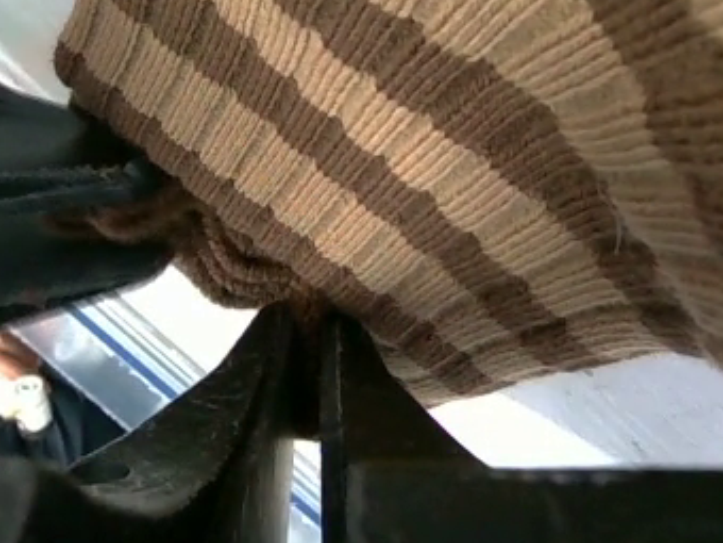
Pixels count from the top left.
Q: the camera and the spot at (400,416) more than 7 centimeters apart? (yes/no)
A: Yes
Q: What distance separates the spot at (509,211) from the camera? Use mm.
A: It's roughly 84 millimeters from the lens.
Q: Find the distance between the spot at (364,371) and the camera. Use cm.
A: I'd say 11 centimeters.
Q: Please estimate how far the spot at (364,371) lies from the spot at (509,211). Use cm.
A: 3 centimeters
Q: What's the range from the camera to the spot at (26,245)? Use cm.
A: 12 centimeters from the camera.
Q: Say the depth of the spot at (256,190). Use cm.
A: I'd estimate 11 centimeters.
